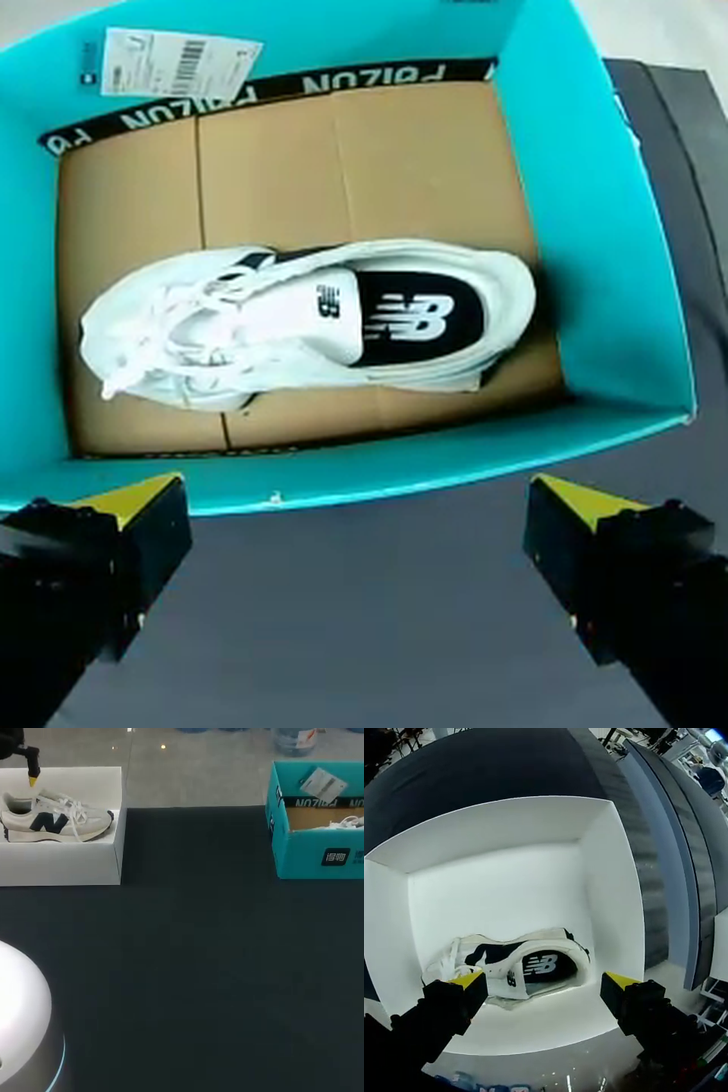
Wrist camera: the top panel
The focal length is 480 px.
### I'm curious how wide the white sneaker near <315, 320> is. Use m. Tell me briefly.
The span of the white sneaker near <315, 320> from edge to edge is 0.073 m.

